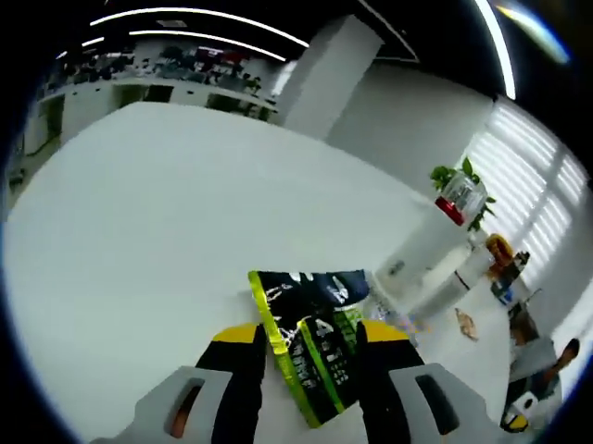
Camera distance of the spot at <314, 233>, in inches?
9.7
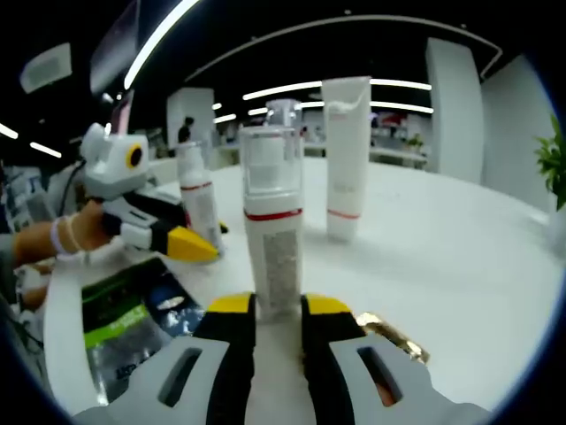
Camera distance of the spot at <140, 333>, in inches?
3.4
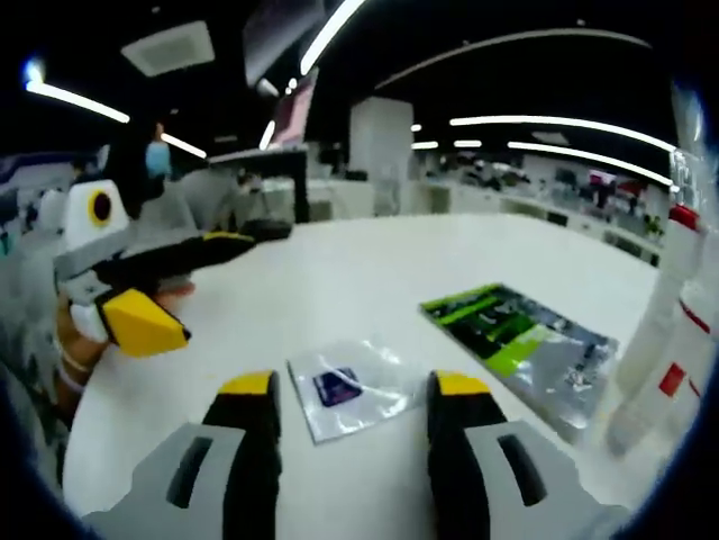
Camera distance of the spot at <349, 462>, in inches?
3.0
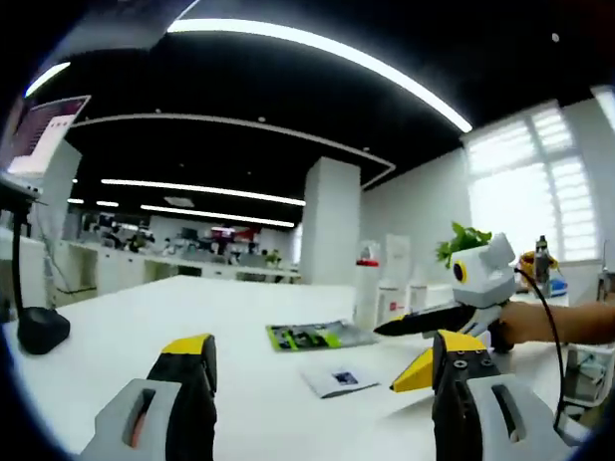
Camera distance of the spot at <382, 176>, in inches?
149.0
